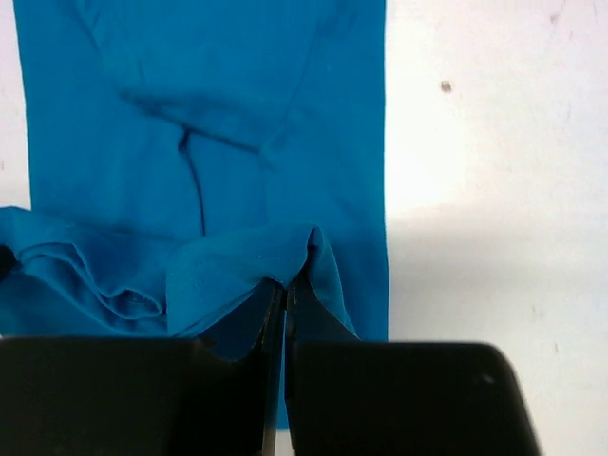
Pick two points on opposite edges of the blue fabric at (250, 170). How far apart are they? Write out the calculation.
True size ≈ 24.4 cm
Endpoints: (30, 170), (383, 170)
Size in pixels = 383 - 30 = 353 px
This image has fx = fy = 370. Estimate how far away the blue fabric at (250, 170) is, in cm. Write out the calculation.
Distance = focal length · true size / size in pixels = 370 · 24.4 / 353 = 25.6 cm
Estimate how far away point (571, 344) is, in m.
0.235
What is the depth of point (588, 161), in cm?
22.6
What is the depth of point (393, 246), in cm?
24.1
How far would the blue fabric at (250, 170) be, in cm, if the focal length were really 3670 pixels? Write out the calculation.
Distance = focal length · true size / size in pixels = 3670 · 24.4 / 353 = 253.7 cm
